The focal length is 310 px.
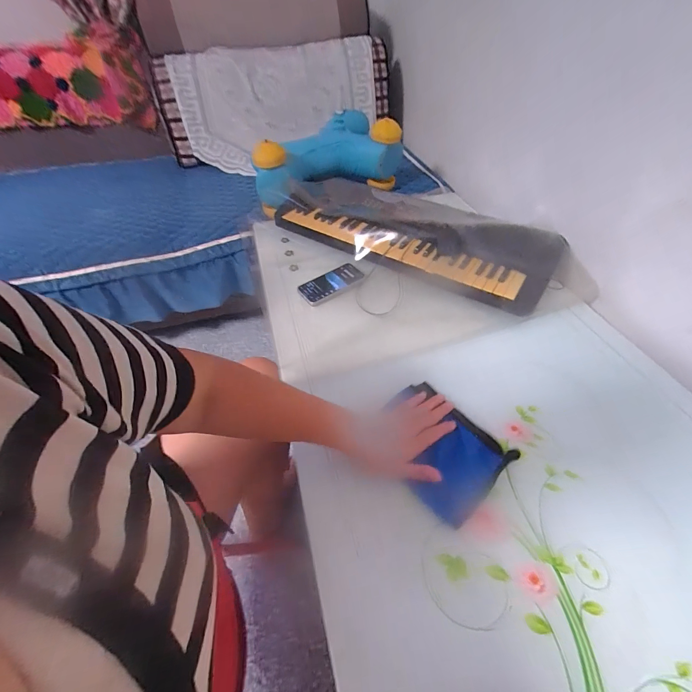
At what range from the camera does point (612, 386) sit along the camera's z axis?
560 millimetres

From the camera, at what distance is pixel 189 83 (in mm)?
1138

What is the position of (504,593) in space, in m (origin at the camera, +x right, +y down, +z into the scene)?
(0.196, 0.306, 0.388)

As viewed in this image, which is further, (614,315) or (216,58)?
(216,58)

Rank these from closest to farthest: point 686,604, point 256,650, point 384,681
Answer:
1. point 384,681
2. point 686,604
3. point 256,650

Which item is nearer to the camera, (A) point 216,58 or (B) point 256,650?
(B) point 256,650

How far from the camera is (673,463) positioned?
48.6 cm

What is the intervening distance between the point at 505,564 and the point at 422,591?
112 mm

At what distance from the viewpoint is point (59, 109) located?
1183 millimetres

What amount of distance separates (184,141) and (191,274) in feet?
2.01

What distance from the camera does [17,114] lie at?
1.18 metres

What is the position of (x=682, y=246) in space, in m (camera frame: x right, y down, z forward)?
(0.707, -0.209, 0.661)

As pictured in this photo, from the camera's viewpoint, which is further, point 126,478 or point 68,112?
point 68,112

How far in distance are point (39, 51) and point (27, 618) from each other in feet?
5.84

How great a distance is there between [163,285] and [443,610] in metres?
1.14

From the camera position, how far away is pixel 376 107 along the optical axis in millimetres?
1486

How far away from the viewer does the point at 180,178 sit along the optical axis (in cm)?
134.3

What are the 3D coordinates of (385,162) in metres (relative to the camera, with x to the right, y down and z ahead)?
(0.138, -0.646, 1.109)

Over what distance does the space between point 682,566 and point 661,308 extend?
520 mm

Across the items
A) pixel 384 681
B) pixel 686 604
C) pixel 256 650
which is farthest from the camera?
pixel 256 650

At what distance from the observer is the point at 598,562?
40.3 cm

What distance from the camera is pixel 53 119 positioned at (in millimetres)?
1217

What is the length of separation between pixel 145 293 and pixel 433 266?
94.0cm
